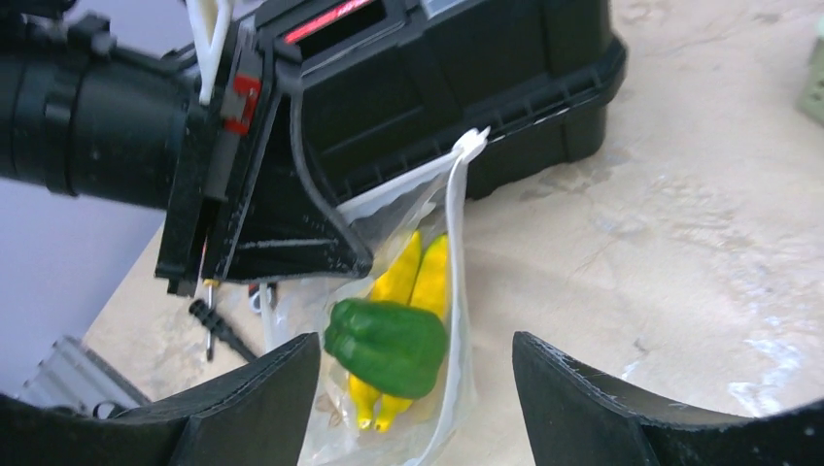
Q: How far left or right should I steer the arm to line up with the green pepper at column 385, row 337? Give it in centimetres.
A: Left 2.1 cm
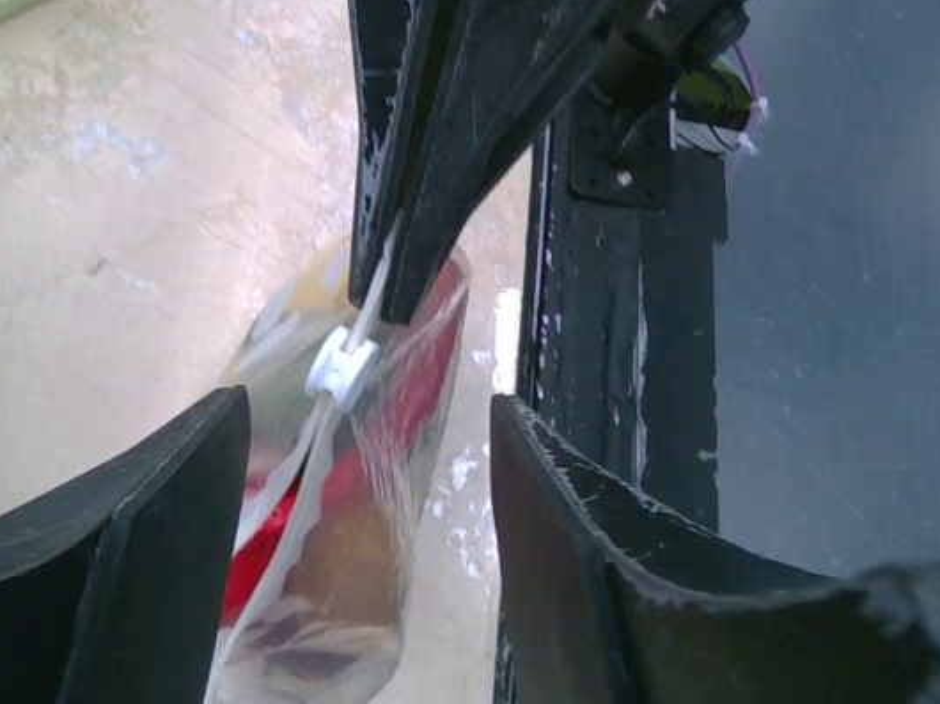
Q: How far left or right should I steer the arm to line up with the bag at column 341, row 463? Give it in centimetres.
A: Left 0.6 cm
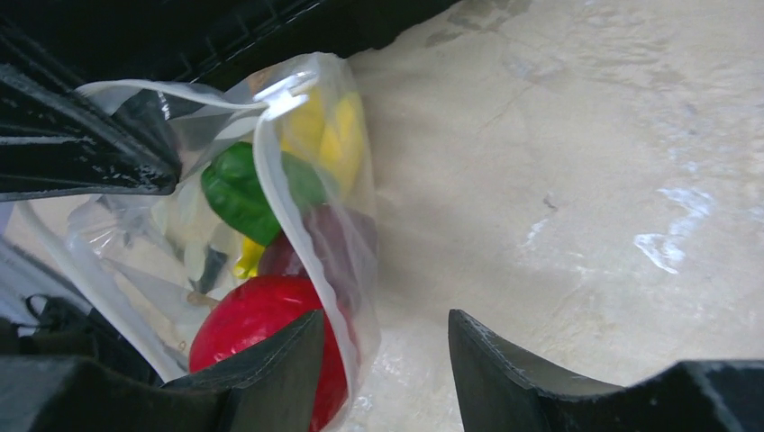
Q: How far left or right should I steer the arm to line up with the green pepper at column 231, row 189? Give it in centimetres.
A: Left 8.8 cm
